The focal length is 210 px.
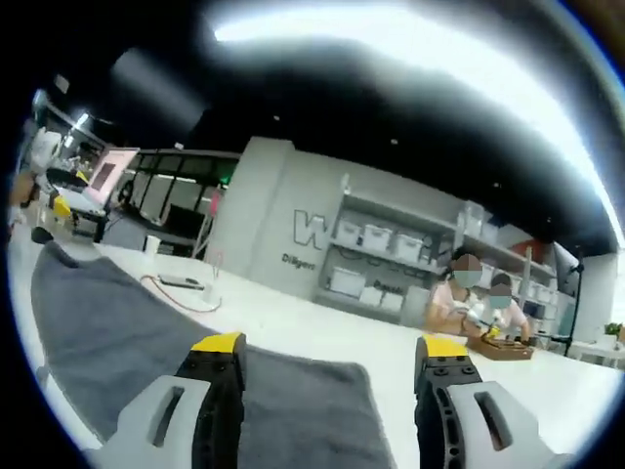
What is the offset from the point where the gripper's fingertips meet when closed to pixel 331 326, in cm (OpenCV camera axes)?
(1.1, 23.9, 55.9)

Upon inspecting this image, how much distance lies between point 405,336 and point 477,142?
2262mm

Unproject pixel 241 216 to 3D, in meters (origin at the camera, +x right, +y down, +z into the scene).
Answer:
(-1.144, -0.367, 2.665)

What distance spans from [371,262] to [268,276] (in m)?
1.42

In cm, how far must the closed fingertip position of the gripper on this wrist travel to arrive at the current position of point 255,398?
18.6

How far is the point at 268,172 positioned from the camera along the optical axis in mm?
2746

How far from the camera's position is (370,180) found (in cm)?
290.4

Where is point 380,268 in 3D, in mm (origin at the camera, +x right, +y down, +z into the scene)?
(743, 337, 2706)

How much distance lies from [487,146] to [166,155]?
6211 millimetres

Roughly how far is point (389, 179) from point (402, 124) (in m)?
1.02

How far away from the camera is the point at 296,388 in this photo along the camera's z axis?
25.0 centimetres

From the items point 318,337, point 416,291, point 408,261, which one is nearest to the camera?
point 318,337

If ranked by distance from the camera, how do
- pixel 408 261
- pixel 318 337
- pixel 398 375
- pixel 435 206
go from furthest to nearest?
pixel 435 206, pixel 408 261, pixel 318 337, pixel 398 375

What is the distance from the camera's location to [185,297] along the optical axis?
0.45 m

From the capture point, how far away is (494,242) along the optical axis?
2123mm

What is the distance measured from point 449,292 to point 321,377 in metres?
1.13

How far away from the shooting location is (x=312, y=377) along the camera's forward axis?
29.4 centimetres

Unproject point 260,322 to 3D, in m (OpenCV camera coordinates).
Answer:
(-0.173, 0.213, 0.505)

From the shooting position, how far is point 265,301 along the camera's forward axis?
757mm

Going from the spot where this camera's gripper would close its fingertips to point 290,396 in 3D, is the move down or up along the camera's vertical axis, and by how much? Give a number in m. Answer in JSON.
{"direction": "down", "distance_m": 0.156}

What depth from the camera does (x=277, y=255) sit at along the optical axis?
109.38 inches

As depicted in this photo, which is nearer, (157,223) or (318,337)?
(318,337)

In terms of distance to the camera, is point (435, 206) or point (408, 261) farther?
point (435, 206)

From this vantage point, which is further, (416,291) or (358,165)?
(358,165)

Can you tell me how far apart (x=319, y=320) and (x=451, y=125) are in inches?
89.59

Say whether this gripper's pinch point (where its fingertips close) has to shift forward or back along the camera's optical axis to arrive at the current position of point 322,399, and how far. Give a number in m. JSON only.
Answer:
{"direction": "forward", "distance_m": 0.109}

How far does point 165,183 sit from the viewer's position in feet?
11.63
